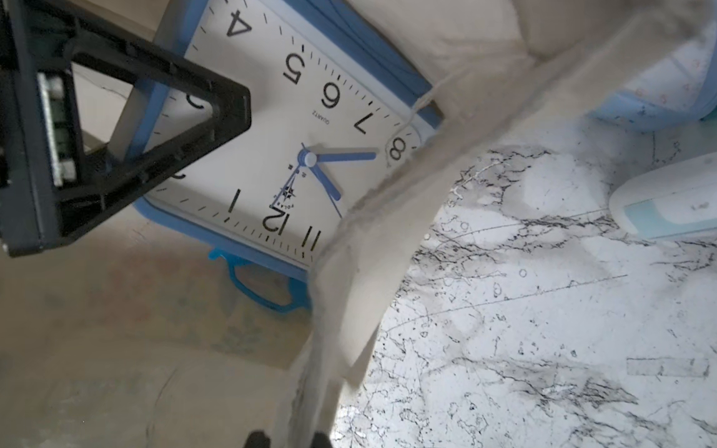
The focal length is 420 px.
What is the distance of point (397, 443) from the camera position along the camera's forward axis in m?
0.327

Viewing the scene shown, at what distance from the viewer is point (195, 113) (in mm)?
154

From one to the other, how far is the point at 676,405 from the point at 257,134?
36.3cm

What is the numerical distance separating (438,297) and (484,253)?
4.7 cm

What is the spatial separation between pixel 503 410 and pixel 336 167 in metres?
0.234

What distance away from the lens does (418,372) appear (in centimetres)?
33.1

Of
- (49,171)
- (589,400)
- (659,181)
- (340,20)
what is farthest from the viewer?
(589,400)

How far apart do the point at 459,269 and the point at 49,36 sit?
296mm

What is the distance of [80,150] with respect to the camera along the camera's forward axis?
0.344ft

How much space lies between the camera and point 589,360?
34.7 centimetres

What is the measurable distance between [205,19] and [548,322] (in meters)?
0.309

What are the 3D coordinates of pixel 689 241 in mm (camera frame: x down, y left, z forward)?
(12, -243, 361)

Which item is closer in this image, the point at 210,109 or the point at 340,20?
the point at 210,109

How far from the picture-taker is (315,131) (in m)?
0.201

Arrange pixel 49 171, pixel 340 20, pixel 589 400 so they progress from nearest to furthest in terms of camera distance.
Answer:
1. pixel 49 171
2. pixel 340 20
3. pixel 589 400

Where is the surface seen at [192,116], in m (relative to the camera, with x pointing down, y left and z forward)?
(-0.039, 0.065, 0.153)

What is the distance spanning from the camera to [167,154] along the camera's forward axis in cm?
13.7

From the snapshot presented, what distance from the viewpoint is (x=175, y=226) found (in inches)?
6.81

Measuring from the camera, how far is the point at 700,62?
332 millimetres

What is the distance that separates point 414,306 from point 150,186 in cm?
23.8

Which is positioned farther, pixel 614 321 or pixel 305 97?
pixel 614 321

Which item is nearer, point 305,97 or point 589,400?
point 305,97

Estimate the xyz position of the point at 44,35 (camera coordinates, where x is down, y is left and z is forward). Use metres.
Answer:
(-0.045, 0.081, 0.096)
